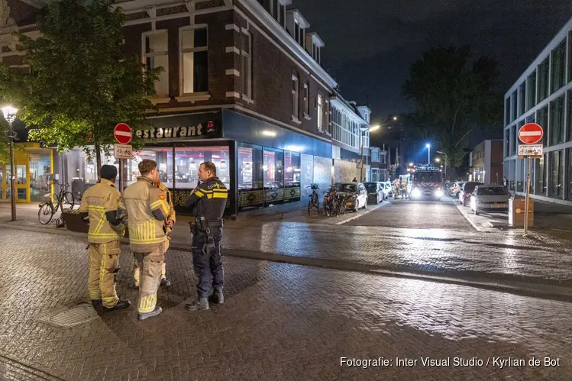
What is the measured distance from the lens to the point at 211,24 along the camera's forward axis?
17.0 metres

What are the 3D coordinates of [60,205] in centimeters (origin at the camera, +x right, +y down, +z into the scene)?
(-847, 54, 1550)

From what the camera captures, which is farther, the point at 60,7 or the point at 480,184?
the point at 480,184

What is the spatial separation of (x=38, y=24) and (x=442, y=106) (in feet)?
144

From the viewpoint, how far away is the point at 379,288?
702 cm

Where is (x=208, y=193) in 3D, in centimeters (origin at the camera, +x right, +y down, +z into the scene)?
(-104, 4, 554)

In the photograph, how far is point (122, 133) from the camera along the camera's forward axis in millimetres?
11323

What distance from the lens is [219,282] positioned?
19.5 feet

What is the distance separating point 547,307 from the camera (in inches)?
239

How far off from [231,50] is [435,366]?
1507 cm

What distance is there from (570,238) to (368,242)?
6.10 m

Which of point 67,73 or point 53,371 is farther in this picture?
point 67,73

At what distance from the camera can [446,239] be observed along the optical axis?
482 inches

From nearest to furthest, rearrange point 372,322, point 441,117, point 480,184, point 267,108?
point 372,322, point 267,108, point 480,184, point 441,117

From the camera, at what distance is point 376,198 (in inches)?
1084

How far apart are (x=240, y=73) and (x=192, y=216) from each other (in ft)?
20.8

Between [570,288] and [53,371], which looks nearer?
[53,371]

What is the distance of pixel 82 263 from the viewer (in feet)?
28.8

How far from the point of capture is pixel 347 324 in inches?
206

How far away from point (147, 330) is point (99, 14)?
1157 centimetres

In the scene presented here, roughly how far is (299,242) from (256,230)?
8.90 feet

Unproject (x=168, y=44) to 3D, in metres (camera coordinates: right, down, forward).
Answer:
(-5.07, -6.29, 17.78)

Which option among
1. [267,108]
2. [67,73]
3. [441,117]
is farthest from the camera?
[441,117]
